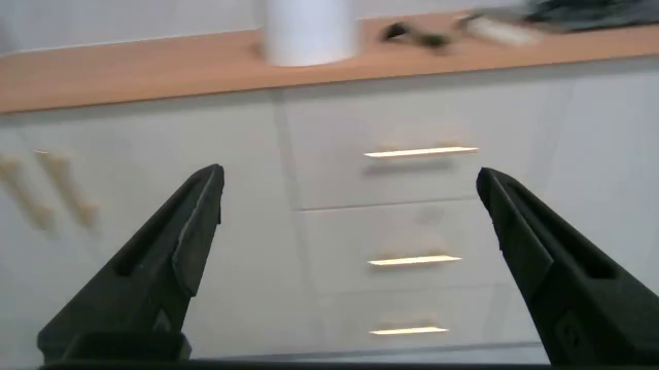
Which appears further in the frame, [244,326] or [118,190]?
[244,326]

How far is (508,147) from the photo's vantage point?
0.524 metres

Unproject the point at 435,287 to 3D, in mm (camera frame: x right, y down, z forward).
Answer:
(221, 214, 696)

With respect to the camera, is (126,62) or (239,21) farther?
(239,21)

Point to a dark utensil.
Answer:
[417, 35]

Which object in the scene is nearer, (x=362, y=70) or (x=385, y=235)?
(x=362, y=70)

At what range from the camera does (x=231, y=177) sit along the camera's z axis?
1.762 feet

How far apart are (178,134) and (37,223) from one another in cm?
32.5

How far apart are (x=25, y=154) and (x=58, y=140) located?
0.063 metres

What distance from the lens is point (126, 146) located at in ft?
1.640

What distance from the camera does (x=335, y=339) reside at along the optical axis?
791 mm

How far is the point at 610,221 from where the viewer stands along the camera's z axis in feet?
2.020

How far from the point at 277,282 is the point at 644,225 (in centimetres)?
70.0

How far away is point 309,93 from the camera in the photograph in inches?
18.28

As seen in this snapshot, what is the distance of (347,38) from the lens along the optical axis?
1.501ft

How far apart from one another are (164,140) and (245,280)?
31.5 cm

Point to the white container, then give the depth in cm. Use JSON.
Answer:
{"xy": [307, 29], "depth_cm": 43.3}

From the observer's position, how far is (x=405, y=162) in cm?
53.2

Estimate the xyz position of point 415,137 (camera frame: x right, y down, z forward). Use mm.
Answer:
(131, -70, 507)
